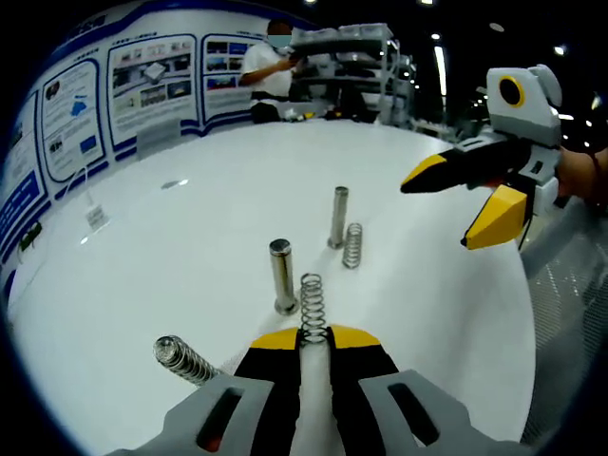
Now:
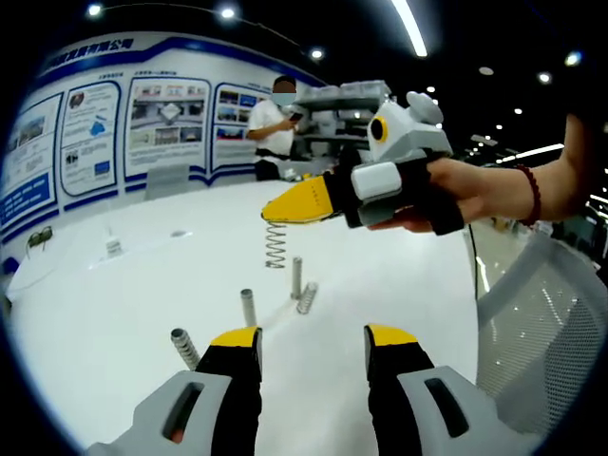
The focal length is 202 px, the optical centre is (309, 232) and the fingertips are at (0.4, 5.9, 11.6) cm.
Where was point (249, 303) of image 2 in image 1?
[282, 263]
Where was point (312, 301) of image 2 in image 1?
[360, 250]
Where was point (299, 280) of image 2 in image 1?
[342, 221]
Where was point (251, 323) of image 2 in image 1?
[285, 293]
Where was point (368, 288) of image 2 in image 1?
[419, 230]
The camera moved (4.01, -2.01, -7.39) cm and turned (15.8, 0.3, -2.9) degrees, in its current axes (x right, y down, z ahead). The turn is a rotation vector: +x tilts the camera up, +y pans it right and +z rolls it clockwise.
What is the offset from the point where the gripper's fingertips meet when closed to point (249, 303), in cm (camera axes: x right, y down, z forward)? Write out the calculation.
In image 1: (282, 263)
Lens distortion: too large to triangulate
Depth by eye ~ 17.2 cm
Right of the camera ~ -5.5 cm
Down from the camera ~ 6.5 cm
From the fingertips = (right, down, depth) - fingertips = (-5.5, 6.5, 17.2) - (0.4, 5.9, 11.6) = (-5.9, 0.6, 5.6) cm
Between the fingers? no
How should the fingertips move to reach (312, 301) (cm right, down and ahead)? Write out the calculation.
In image 1: (360, 250)
Lens distortion: small
Without the rotation = (360, 250) rotated by (-15.8, -0.3, 2.9) degrees = (360, 312)
Parallax in x = 360 - 312 = 48 px
Pixels from centre = 360 - 309 = 51 px
Depth = (focal length * move right - pixels from centre * move ahead) / parallax = (202 * 4.01 - 51 * (-7.39)) / 48 = (810.02 - (-376.89)) / 48 = 1186.91 / 48 = 24.7 cm
Right of the camera ~ 0.4 cm
Down from the camera ~ 8.9 cm
From the fingertips = (right, down, depth) - fingertips = (0.4, 8.9, 24.7) - (0.4, 5.9, 11.6) = (0.0, 3.0, 13.1) cm
Between the fingers? no
